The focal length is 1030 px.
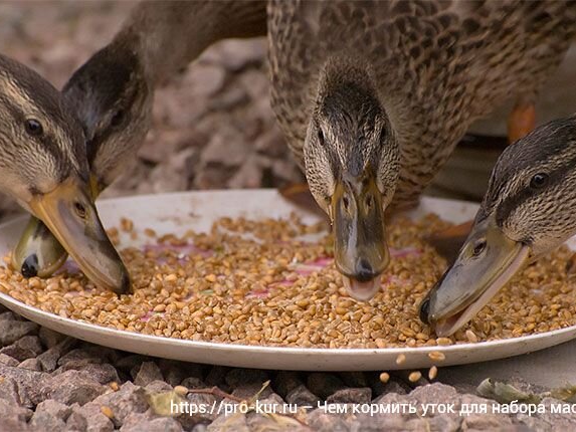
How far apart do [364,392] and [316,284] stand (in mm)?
577

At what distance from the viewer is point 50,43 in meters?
5.72

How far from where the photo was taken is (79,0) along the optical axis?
20.5ft

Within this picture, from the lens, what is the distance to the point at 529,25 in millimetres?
3468

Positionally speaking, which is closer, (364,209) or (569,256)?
(364,209)

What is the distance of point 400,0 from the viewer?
3258 millimetres

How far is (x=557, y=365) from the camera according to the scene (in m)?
2.87

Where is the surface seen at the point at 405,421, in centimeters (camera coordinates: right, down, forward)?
(27, 47, 234)

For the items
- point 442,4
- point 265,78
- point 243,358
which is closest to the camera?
point 243,358

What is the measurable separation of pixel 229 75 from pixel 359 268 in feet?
9.35

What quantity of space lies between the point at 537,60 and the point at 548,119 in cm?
101

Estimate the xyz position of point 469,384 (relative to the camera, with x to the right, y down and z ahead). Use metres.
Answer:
(0.48, 0.45, 2.73)

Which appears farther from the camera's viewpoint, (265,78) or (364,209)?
(265,78)

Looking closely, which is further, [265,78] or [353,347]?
[265,78]

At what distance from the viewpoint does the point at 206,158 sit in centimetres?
451

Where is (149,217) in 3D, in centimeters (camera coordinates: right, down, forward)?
(-51, 1, 380)

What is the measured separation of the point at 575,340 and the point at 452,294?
1.78ft

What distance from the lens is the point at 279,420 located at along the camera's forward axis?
7.80 feet

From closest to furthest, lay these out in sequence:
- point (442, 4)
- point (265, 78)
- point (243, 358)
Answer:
1. point (243, 358)
2. point (442, 4)
3. point (265, 78)

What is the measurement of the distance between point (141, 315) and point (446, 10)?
53.4 inches

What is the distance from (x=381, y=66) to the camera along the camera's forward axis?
3.26m

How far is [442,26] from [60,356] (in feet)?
5.08

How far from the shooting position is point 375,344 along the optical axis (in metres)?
2.64
